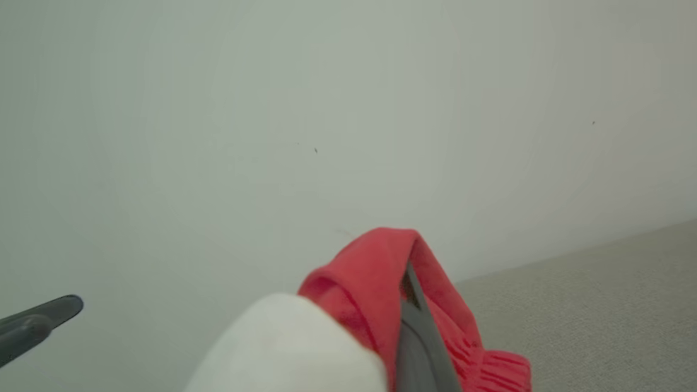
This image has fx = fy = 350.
The actual distance between pixel (446, 97) and pixel (100, 314) is close to 29.1 inches.
Along the camera's viewing axis, pixel (523, 270) is 19.6 inches out.
The camera is separated from pixel (129, 117) by 23.7 inches.
The depth of pixel (433, 32) is 23.9 inches.
The Euclidean distance from pixel (129, 117) to pixel (212, 36) measures 7.4 inches.
The direct distance between pixel (433, 32) and pixel (523, 270) works out to 16.8 inches.
